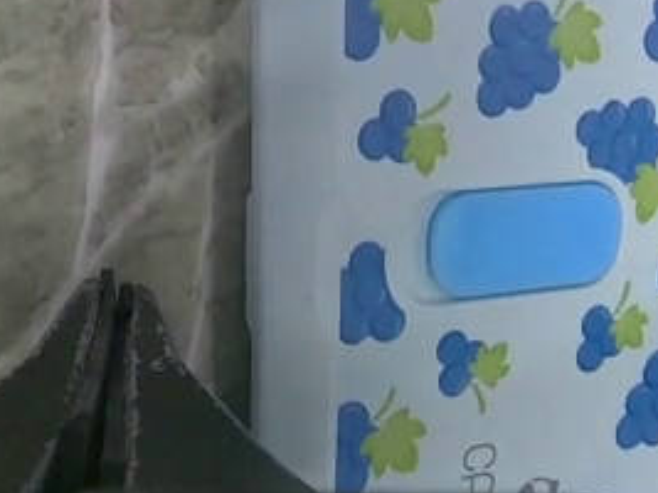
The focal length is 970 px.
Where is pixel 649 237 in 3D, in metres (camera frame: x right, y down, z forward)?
(0.058, -0.002, 0.190)

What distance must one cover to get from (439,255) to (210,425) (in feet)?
0.276

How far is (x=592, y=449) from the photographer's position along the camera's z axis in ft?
0.638

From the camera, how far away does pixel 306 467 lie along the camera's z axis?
0.164 meters

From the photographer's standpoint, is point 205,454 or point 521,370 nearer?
point 205,454

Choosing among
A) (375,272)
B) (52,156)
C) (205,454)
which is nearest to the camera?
(205,454)

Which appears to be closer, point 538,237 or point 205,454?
point 205,454

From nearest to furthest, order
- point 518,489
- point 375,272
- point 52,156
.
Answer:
point 52,156, point 375,272, point 518,489

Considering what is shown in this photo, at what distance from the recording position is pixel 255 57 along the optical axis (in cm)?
14.7

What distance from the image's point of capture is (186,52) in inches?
5.87

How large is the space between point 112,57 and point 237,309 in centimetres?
4.7

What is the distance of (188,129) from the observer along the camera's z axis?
152 millimetres

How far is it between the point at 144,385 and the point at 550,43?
10.3cm

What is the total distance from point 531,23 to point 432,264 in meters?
0.044

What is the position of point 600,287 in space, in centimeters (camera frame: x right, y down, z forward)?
(4.8, 0.7, 18.7)

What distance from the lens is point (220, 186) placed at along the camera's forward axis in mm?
157

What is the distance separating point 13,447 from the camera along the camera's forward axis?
81mm

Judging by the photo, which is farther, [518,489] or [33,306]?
[518,489]

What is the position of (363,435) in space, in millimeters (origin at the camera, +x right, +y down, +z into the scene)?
(5, 32, 168)

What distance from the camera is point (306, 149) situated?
0.497 ft

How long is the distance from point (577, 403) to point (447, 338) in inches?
1.33

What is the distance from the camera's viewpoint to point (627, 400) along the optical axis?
0.196 m

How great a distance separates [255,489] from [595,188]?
12.1 centimetres
